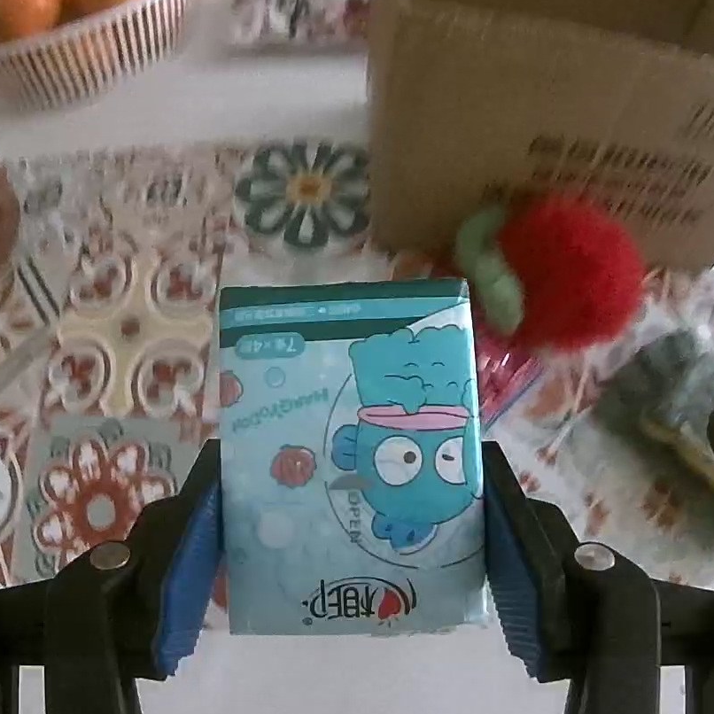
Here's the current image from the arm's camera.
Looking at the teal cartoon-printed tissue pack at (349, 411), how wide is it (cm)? That'd be about 4.9 centimetres.
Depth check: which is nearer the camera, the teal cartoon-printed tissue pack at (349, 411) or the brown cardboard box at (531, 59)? That's the teal cartoon-printed tissue pack.
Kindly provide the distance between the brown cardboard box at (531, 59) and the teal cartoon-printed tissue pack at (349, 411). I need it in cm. My estimate is 16.1 centimetres.
